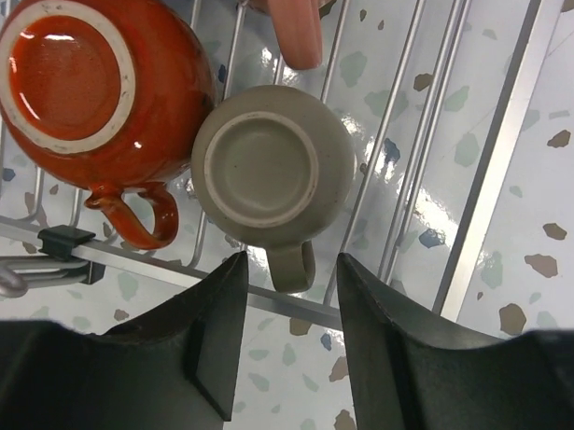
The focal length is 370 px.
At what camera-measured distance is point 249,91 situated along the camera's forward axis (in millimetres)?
128

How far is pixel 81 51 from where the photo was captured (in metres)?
0.122

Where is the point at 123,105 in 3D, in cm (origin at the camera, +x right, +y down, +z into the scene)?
(-5.4, -3.6, 12.3)

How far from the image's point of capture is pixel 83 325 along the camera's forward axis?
0.854ft

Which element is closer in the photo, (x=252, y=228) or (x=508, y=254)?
(x=252, y=228)

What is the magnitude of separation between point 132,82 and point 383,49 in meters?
0.142

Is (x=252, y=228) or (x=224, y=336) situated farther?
(x=252, y=228)

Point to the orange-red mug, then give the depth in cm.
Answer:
(77, 76), 12.4 cm

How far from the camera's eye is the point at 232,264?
12.6cm

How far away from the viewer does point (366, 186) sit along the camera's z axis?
0.716ft

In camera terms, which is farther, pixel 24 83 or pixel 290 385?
pixel 290 385

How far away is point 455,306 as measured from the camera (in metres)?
0.128

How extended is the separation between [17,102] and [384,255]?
7.38 inches

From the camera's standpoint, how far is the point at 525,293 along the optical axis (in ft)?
0.708

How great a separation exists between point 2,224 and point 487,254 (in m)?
0.261

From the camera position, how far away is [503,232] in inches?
8.33

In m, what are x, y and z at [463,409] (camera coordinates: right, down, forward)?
(0.022, 0.024, 0.044)
